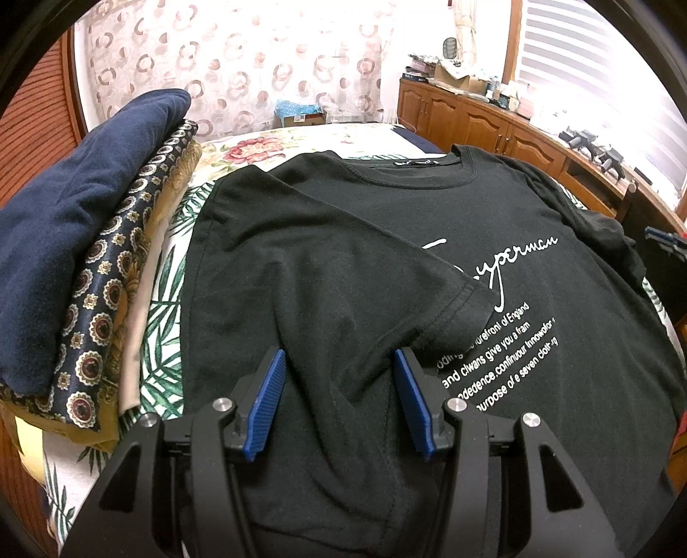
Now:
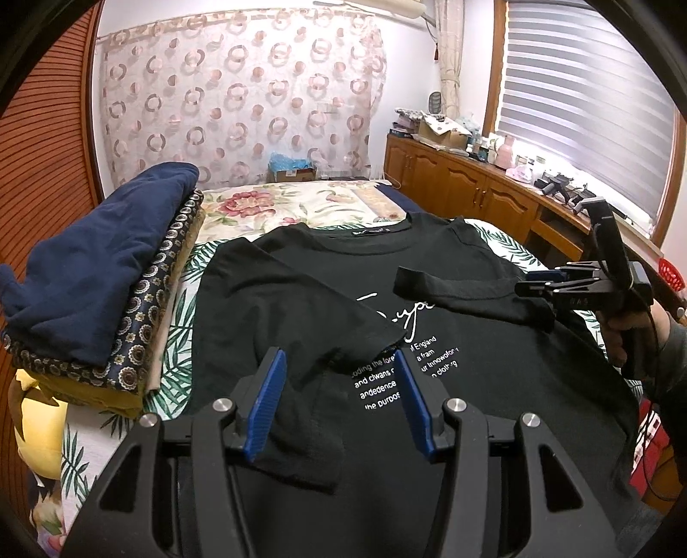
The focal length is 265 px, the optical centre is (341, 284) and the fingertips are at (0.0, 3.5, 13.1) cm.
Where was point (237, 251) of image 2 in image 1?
[243, 184]
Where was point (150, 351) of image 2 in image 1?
[117, 350]
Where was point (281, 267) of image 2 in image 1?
[307, 202]
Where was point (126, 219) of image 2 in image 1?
[84, 160]
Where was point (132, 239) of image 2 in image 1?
[82, 182]
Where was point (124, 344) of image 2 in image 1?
[69, 353]
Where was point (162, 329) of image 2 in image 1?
[136, 310]
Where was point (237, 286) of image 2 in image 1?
[244, 234]
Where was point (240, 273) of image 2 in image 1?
[248, 214]
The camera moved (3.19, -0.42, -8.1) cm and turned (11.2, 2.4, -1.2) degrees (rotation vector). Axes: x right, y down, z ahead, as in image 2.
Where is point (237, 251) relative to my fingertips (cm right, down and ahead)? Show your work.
In image 1: (243, 184)
Lens distortion: too large to triangulate
Depth by eye ≈ 26.2 cm
Right of the camera ≈ -10.9 cm
Down from the camera ≈ -3.5 cm
Offset = (right, down, depth) - fingertips = (-10.9, -3.5, 26.2) - (0.0, 3.5, 13.1) = (-10.9, -7.0, 13.1) cm
Between the fingers? no
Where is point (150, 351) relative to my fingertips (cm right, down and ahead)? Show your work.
In image 1: (117, 350)
Lens distortion: too large to triangulate
Depth by eye ≈ 15.8 cm
Right of the camera ≈ -14.5 cm
Down from the camera ≈ 5.1 cm
Offset = (right, down, depth) - fingertips = (-14.5, 5.1, 15.8) - (0.0, 3.5, 13.1) = (-14.5, 1.6, 2.7) cm
Between the fingers? no
